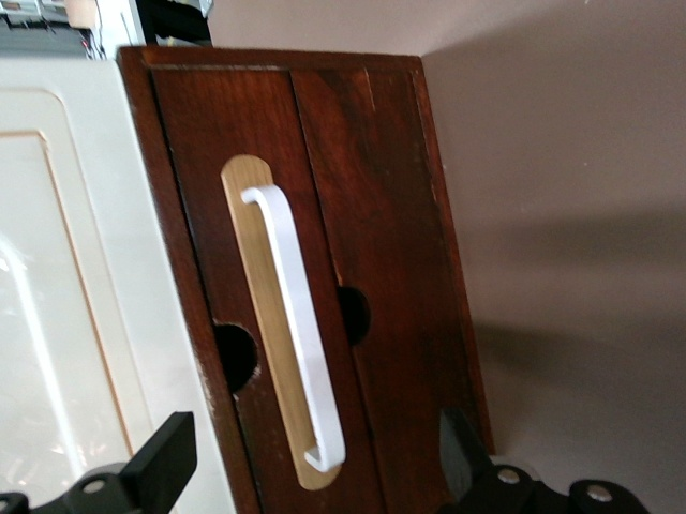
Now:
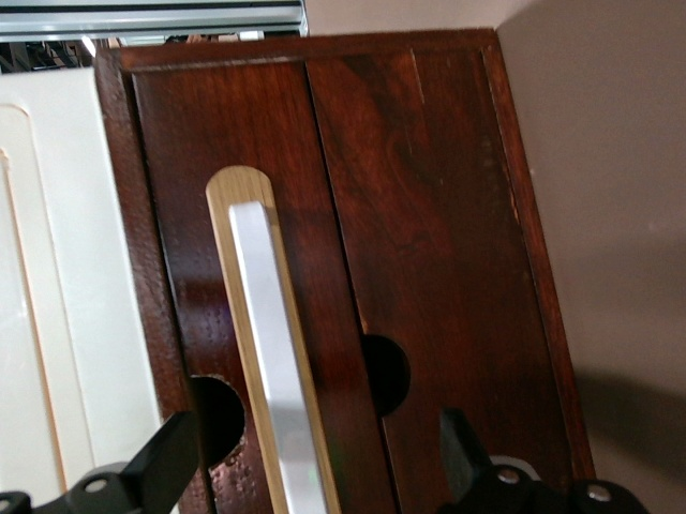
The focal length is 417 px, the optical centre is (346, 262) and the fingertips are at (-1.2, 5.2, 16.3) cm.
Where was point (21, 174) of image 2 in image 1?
[60, 154]
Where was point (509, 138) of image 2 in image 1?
[430, 141]
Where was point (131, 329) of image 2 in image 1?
[167, 289]
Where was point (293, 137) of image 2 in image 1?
[283, 133]
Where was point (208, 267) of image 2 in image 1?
[225, 237]
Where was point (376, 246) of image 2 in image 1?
[345, 220]
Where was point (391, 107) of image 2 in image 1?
[353, 113]
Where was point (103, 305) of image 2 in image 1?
[142, 270]
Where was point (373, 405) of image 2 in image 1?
[347, 338]
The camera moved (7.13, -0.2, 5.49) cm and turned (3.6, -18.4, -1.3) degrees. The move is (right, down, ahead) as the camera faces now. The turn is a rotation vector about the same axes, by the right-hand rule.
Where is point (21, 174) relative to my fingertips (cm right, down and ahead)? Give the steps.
Same point in image 1: (60, 154)
Lens distortion: small
With the camera's turn undone = (60, 154) rotated by (-3.6, 18.4, 1.3) degrees = (230, 191)
Disparity in x = 230 − 21 = 209 px
Pixels from centre = 230 − 346 = -116 px
Depth = (focal length × move right − pixels from centre × move ahead) / disparity = (417 × 7.13 − (-116) × 5.49) / 209 = (2973.21 − (-636.84)) / 209 = 3610.05 / 209 = 17.3 cm
Right of the camera = (x − centre x) × depth / focal length = (21 − 346) × 17.3 / 417 = -13.5 cm
Down from the camera = (y − centre y) × depth / focal length = (174 − 262) × 17.3 / 417 = -3.7 cm
Offset = (right, down, depth) − fingertips = (-13.5, -3.7, 17.3) − (-1.2, 5.2, 16.3) = (-12.3, -8.9, 1.0) cm
Would closing now pinch that exact spot? no
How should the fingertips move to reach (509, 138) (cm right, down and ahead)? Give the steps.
Same point in image 1: (430, 141)
Lens distortion: small
With the camera's turn undone = (430, 141) rotated by (-3.6, 18.4, 1.3) degrees = (585, 159)
Disparity in x = 585 − 509 = 76 px
Pixels from centre = 585 − 346 = 239 px
Depth = (focal length × move right − pixels from centre × move ahead) / disparity = (417 × 7.13 − 239 × 5.49) / 76 = (2973.21 − 1312.11) / 76 = 1661.1 / 76 = 21.9 cm
Right of the camera = (x − centre x) × depth / focal length = (509 − 346) × 21.9 / 417 = 8.6 cm
Down from the camera = (y − centre y) × depth / focal length = (138 − 262) × 21.9 / 417 = -6.5 cm
Offset = (right, down, depth) − fingertips = (8.6, -6.5, 21.9) − (-1.2, 5.2, 16.3) = (9.8, -11.7, 5.6) cm
Would closing now pinch that exact spot? no
